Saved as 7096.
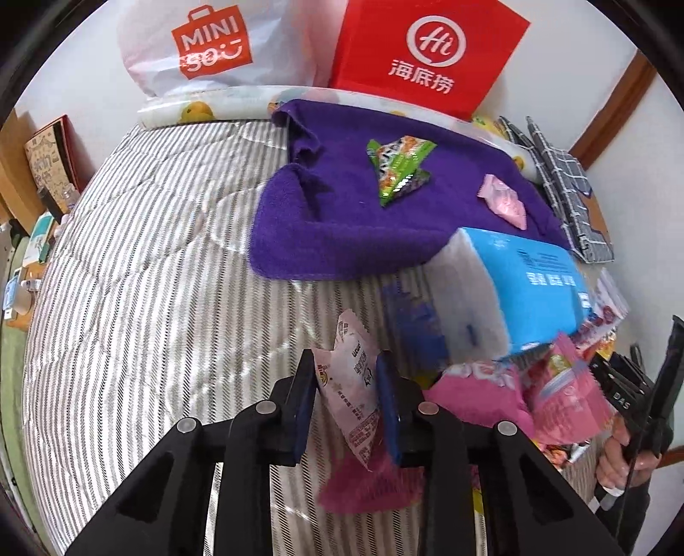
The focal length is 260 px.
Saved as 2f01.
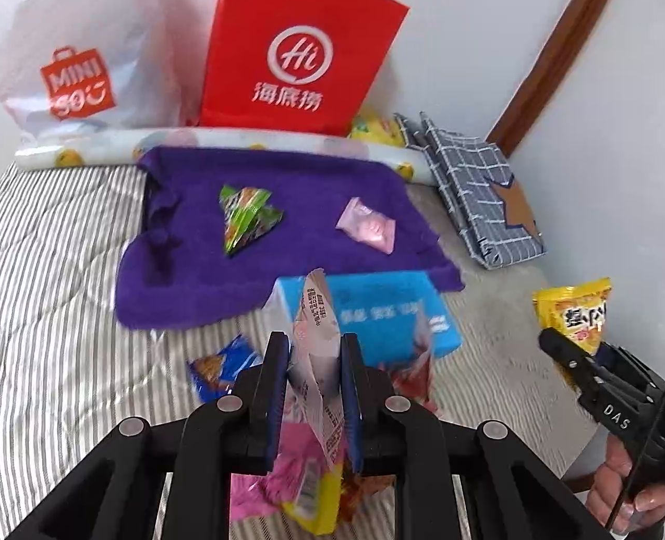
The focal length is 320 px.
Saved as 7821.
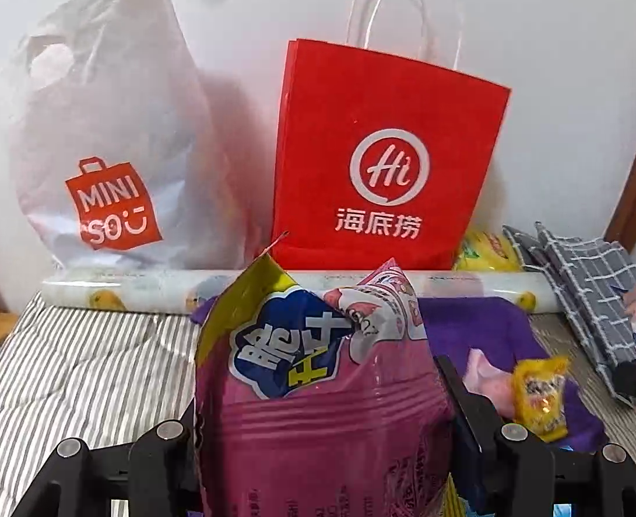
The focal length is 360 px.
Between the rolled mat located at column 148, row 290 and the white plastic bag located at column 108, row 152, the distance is fourteen centimetres.
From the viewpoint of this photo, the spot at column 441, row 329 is thirty-seven centimetres away.
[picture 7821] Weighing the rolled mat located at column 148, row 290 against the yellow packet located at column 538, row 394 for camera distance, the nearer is the yellow packet.
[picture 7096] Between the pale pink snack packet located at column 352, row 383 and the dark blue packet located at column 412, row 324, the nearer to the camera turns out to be the pale pink snack packet.
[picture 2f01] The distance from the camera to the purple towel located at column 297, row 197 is forty centimetres.
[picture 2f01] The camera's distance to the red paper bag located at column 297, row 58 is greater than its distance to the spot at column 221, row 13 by eight centimetres.
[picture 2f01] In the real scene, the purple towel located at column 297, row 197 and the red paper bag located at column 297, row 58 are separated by nineteen centimetres, point to point.
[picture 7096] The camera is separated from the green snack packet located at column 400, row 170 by twenty centimetres.
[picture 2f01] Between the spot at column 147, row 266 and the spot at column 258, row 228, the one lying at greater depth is the spot at column 258, row 228.
